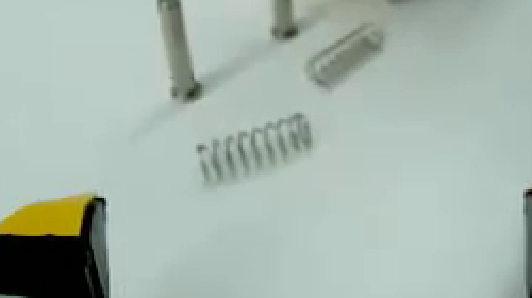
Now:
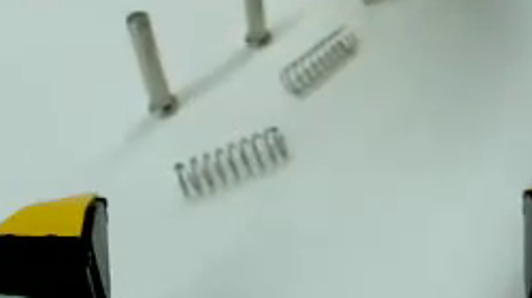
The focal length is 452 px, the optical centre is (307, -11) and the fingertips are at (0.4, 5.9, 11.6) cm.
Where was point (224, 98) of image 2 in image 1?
[248, 86]
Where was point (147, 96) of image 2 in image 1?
[171, 80]
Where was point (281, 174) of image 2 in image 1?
[302, 163]
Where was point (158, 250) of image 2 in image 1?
[175, 231]
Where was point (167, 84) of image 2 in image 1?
[192, 68]
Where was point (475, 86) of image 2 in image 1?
[496, 87]
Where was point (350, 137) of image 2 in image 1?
[372, 129]
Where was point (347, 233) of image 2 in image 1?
[367, 223]
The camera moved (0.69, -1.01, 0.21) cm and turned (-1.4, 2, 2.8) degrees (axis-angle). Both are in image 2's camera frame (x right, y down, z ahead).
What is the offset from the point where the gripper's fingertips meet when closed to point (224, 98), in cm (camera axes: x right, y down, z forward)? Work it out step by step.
Match in image 1: (248, 86)
Lens distortion: small
With the camera's turn undone = (248, 86) rotated by (1.4, -2, -2.8) degrees = (237, 78)
Shift in y = 78 − 98 = -20 px
Pixels from centre = 78 − (-11) = 89 px
Depth = (focal length × move down − pixels from centre × move ahead) ÷ shift = (452 × (-1.01) − 89 × 0.21) ÷ (-20) = (-456.52 − 18.69) ÷ (-20) = -475.21 ÷ (-20) = 23.8 cm
Right of the camera ≈ -4.5 cm
Down from the camera ≈ 6.0 cm
From the fingertips = (right, down, depth) − fingertips = (-4.5, 6.0, 23.8) − (0.4, 5.9, 11.6) = (-4.9, 0.1, 12.2) cm
Between the fingers? no
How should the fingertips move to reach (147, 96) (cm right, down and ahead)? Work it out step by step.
Match in image 1: (171, 80)
Lens distortion: too large to triangulate
Depth by eye ≈ 21.9 cm
Right of the camera ≈ -8.3 cm
Down from the camera ≈ 5.6 cm
From the fingertips = (right, down, depth) − fingertips = (-8.3, 5.6, 21.9) − (0.4, 5.9, 11.6) = (-8.7, -0.3, 10.3) cm
Between the fingers? no
